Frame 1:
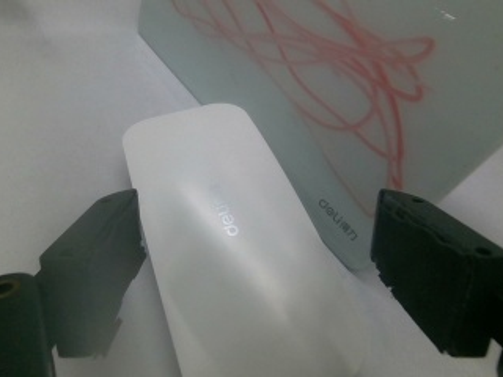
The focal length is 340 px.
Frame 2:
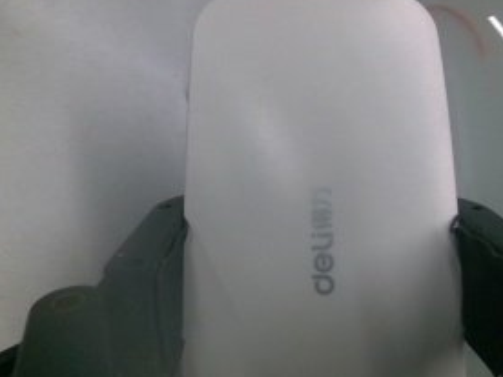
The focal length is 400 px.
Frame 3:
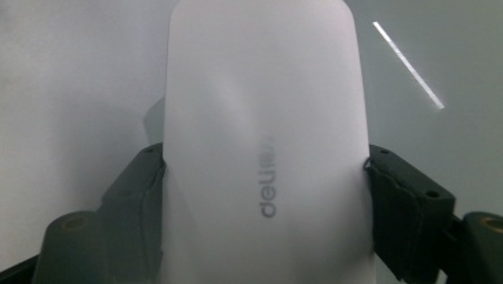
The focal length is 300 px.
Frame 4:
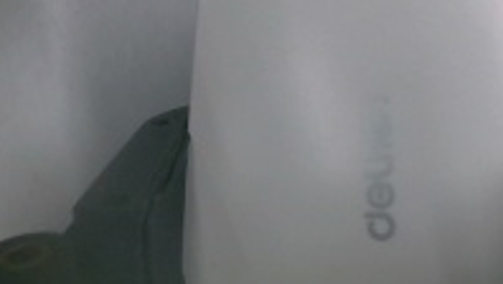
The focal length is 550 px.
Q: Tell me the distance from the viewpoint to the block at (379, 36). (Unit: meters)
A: 0.080
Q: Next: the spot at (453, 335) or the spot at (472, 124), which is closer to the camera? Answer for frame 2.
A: spot at (453, 335)
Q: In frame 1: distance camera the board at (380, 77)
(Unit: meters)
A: 0.123
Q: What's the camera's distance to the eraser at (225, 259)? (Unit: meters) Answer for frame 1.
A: 0.116
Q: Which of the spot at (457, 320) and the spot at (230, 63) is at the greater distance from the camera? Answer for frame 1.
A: spot at (230, 63)
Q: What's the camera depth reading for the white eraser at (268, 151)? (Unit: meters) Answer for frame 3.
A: 0.077
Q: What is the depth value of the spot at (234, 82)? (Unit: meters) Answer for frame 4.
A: 0.081
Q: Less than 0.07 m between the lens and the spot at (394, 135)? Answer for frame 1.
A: nope
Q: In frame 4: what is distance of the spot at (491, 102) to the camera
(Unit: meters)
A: 0.075
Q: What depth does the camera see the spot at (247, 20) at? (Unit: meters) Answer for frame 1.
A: 0.161
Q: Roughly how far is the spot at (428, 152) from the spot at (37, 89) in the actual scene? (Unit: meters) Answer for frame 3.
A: 0.340
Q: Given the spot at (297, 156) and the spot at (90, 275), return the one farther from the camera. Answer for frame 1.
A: spot at (297, 156)
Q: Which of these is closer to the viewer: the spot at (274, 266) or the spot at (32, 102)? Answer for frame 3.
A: spot at (274, 266)
